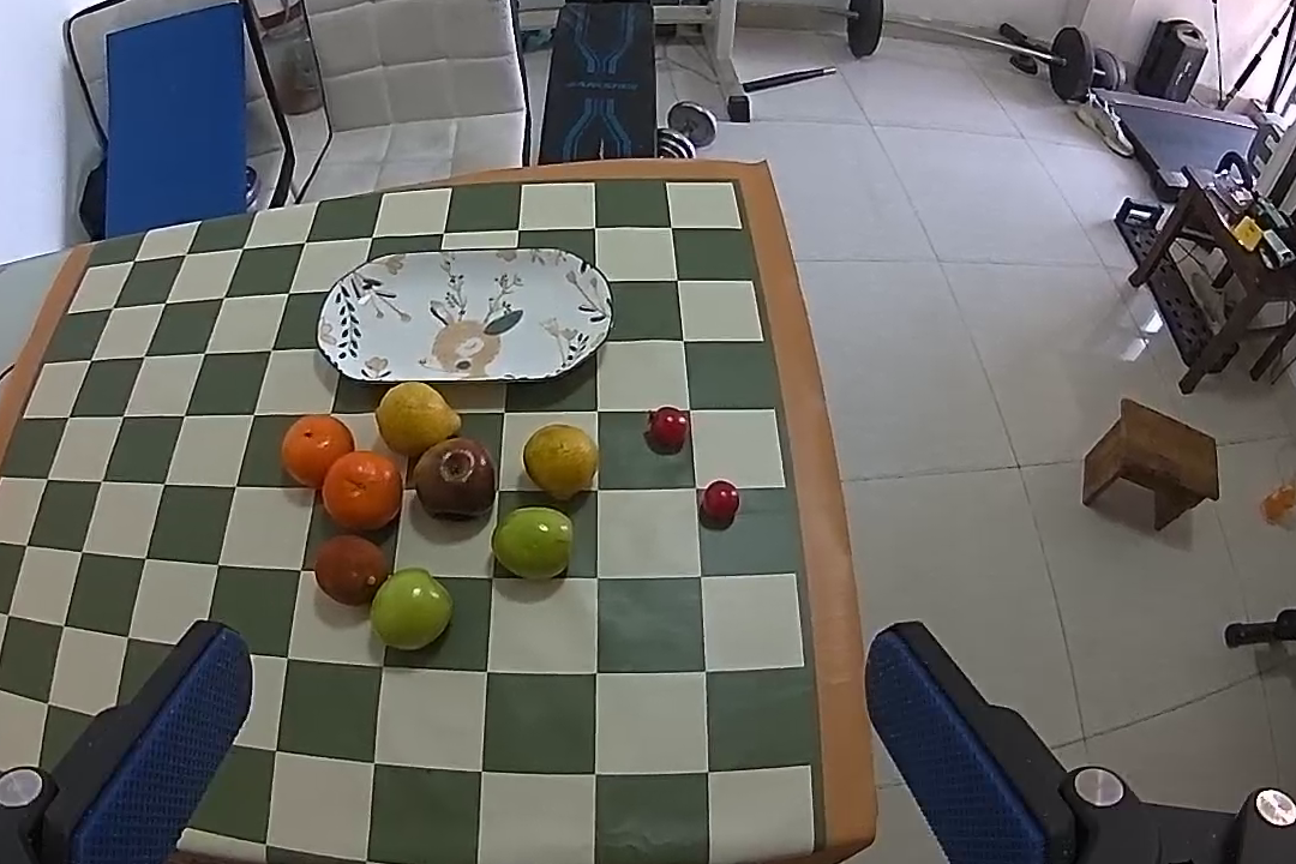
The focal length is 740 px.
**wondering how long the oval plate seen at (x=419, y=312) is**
28.0cm

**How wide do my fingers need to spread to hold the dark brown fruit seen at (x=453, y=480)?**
6.5cm

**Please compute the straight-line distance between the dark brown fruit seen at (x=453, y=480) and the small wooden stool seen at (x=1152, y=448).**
138.6cm

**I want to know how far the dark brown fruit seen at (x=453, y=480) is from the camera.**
55.7cm

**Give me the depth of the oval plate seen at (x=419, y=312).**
70.5cm

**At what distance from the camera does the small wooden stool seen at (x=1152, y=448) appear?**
112.4cm

